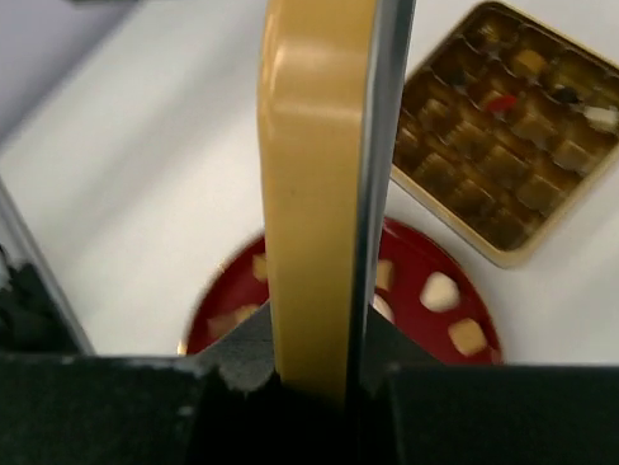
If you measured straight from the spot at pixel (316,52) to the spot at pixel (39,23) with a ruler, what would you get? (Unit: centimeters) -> 73.2
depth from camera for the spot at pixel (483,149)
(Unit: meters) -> 0.447
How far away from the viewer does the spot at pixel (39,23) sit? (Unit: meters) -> 0.645
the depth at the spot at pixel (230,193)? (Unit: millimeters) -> 557
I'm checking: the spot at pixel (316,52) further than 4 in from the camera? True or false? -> false
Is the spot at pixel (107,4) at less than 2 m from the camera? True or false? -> true
